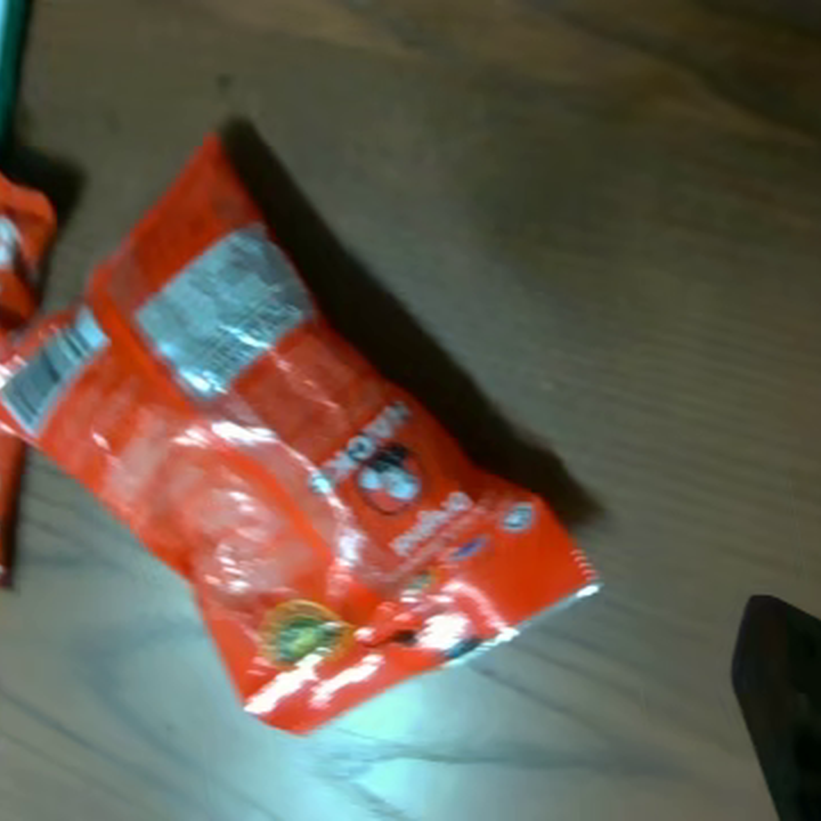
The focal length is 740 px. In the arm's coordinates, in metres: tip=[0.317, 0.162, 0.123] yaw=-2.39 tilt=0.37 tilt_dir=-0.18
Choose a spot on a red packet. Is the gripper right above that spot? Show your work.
Red packet: pixel (372, 559)
Where the gripper would land: (432, 487)
Error right in the image ≈ -0.015 m
Error up in the image ≈ -0.020 m
Image right, in the arm's axes = (cos(yaw), sin(yaw)) = (cos(-2.39), sin(-2.39)) = (-0.731, -0.683)
Image up, in the arm's axes = (-sin(yaw), cos(yaw)) = (0.683, -0.731)
Move = error right * image right + error up * image up = -0.015 * (-0.731, -0.683) + (-0.020) * (0.683, -0.731) = (-0.003, 0.025) m
Target = tip + move = (0.317, 0.162) + (-0.003, 0.025) = (0.314, 0.187) m
Distance to move = sqrt((-0.003)^2 + 0.025^2) = 0.025 m
Lined up (within 0.02 m)? 0.025 >= 0.02, so no
